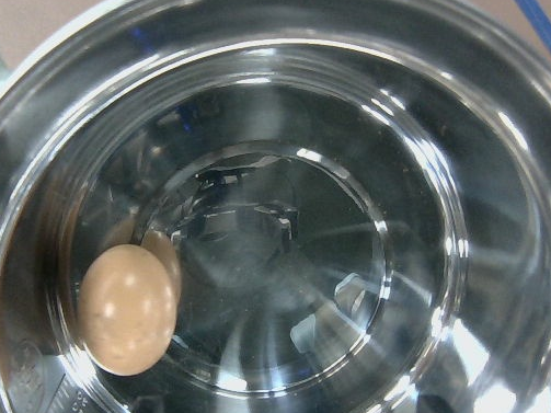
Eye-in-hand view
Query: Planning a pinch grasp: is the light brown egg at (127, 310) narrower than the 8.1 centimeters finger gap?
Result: yes
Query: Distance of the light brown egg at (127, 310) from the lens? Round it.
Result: It's about 23 centimeters away.
